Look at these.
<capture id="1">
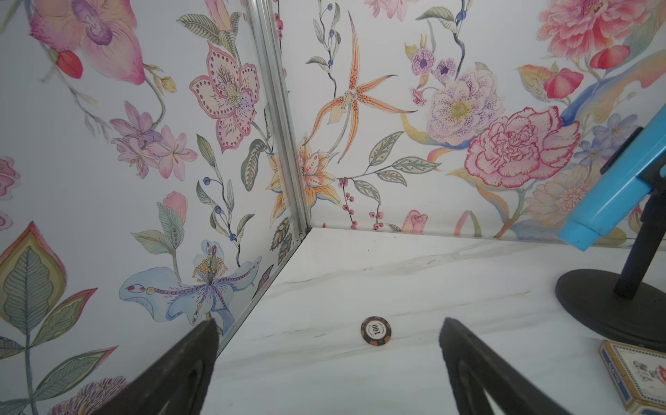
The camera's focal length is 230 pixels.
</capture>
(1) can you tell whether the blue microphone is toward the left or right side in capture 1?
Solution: right
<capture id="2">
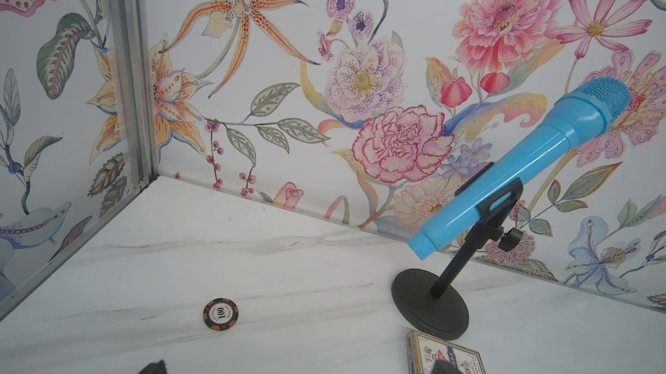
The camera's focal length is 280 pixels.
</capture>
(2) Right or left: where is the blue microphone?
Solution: right
